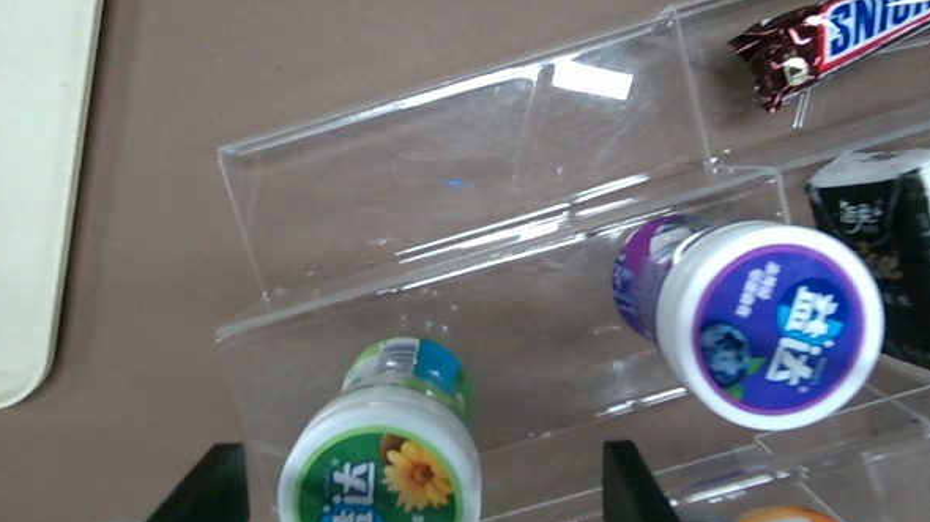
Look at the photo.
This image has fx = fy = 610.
Q: If this photo were rotated a quarter turn anticlockwise, which part would the blue lid end up in, bottom or top?
A: Top.
Q: To tow the blue lid further from the centre of the photo, which side of it should the rope be tied to, right or left?
A: Right.
